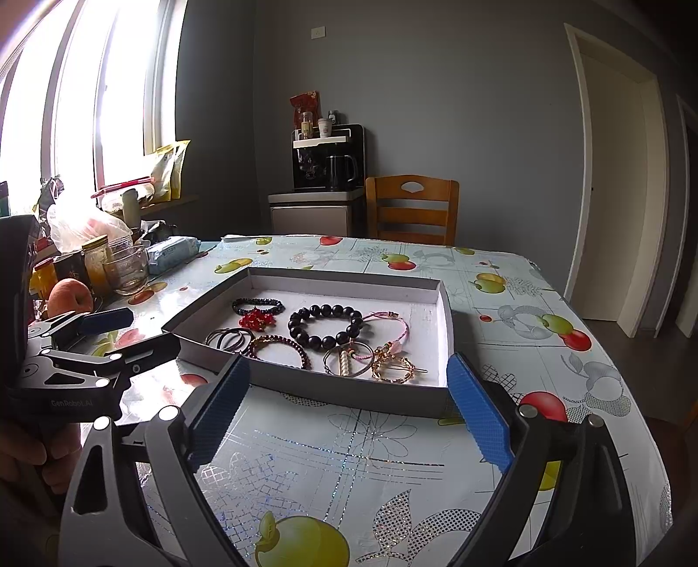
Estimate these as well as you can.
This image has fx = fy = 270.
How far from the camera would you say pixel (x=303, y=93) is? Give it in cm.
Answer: ~125.4 centimeters.
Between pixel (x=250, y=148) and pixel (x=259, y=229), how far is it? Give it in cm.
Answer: ~53.6 centimeters.
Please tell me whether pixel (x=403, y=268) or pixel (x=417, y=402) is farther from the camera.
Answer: Pixel (x=403, y=268).
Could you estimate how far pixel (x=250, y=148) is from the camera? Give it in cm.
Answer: ~144.5 centimeters.
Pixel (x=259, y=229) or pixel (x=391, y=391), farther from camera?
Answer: Pixel (x=259, y=229).
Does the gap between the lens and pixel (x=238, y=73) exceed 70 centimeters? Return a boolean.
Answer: True
